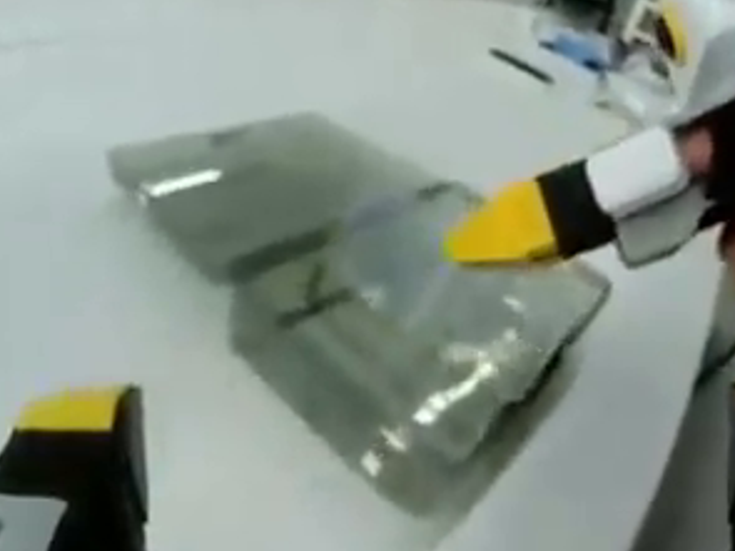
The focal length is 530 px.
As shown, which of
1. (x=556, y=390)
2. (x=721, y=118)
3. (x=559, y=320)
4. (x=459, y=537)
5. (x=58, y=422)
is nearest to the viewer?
(x=58, y=422)

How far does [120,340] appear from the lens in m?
0.22

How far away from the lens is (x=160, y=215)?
0.24 meters

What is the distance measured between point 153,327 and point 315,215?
0.11 meters

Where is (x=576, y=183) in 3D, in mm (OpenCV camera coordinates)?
(72, -30, 171)

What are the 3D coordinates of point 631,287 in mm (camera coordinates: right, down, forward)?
(192, 15, 357)

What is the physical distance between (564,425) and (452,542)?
3.62 inches

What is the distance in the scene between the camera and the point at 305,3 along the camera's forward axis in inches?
29.06

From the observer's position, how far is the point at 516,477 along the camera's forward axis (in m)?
0.22

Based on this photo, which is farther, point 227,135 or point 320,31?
point 320,31

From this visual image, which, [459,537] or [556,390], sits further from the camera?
[556,390]

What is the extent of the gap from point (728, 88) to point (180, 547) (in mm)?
248

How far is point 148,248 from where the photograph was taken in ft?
0.86

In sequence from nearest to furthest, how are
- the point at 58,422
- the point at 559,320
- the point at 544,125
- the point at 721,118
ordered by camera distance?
the point at 58,422 < the point at 721,118 < the point at 559,320 < the point at 544,125

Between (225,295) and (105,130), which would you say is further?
(105,130)

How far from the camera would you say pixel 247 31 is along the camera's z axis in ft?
1.84

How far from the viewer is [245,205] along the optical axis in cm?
27.8

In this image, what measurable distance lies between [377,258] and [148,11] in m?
0.49

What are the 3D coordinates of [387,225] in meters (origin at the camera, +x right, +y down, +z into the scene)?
(0.010, -0.025, 0.265)

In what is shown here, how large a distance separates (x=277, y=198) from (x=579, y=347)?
0.20 meters

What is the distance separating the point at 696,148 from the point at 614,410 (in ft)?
0.53

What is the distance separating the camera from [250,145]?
0.33 metres

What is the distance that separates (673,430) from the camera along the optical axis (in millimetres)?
253
